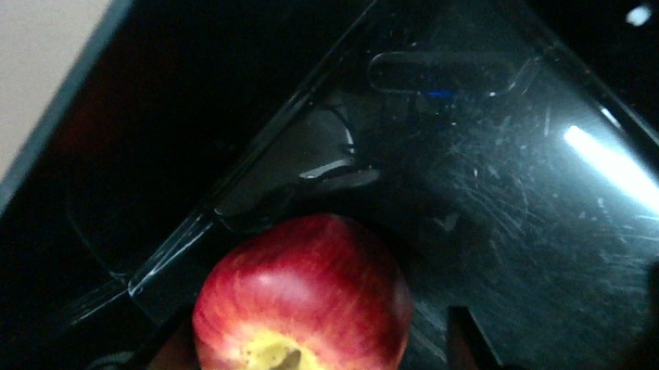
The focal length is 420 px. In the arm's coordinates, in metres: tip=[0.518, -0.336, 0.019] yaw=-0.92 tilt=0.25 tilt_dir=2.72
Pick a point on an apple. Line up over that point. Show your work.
Apple: pixel (302, 315)
Spot straight below the gripper: (324, 332)
Gap right in the picture ≈ 0.006 m (as if seen from straight overhead; perspective puts the point's pixel left of the landing spot)
Gap up in the picture ≈ 0.033 m
Picture right, in the arm's axes = (cos(yaw), sin(yaw)) = (cos(-0.92), sin(-0.92)) = (0.606, -0.796)
Picture up, in the arm's axes = (-sin(yaw), cos(yaw)) = (0.796, 0.606)
Move = gap right × picture right + gap up × picture up = 0.006 × (0.606, -0.796) + 0.033 × (0.796, 0.606) = (0.030, 0.015) m
New position = tip + move = (0.518, -0.336) + (0.030, 0.015) = (0.548, -0.321) m
Distance to move = √(0.030² + 0.015²) = 0.034 m
Lined up already (within 0.02 m)? 0.034 ≥ 0.02, so no
